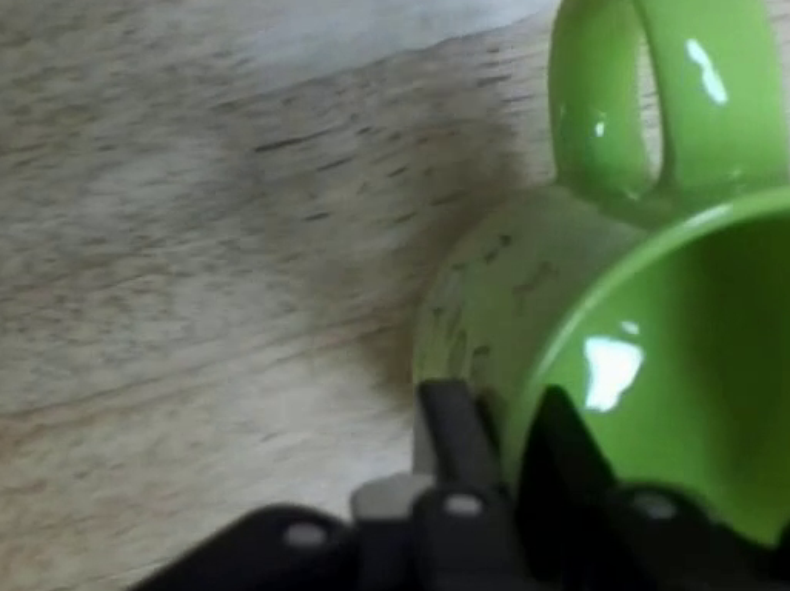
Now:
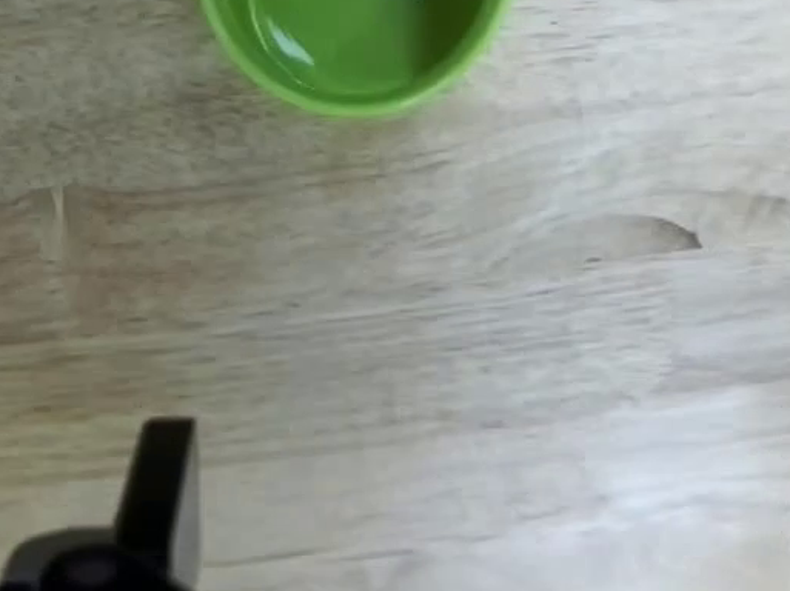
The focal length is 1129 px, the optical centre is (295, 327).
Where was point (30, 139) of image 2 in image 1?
out of view
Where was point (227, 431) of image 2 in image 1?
out of view
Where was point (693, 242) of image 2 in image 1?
out of view
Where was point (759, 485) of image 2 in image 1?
out of view
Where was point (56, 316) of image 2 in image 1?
out of view
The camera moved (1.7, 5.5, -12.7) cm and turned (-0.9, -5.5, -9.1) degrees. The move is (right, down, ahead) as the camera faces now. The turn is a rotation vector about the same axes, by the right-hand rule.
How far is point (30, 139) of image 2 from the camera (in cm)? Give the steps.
Match in image 1: out of view, so can't triangulate
Depth ~ 40.3 cm
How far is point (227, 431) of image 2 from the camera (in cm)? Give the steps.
Match in image 1: out of view, so can't triangulate
Depth ~ 41.9 cm
